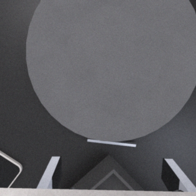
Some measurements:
- d(point (124, 47), the plate at (114, 63)) (centimetres): 2.9
- the plate at (114, 63) depth (centimetres): 28.7
- point (119, 105) to point (64, 51) straight line (centimetres): 12.2
- distance from camera to point (64, 51) (centimetres): 27.8
- d(point (32, 110), point (127, 31)) (centimetres): 19.5
- est. distance point (149, 23) to point (132, 32) (centimetres): 2.8
- point (149, 23) distance from lens (centimetres): 28.1
- estimated depth of point (124, 47) (centimetres): 28.4
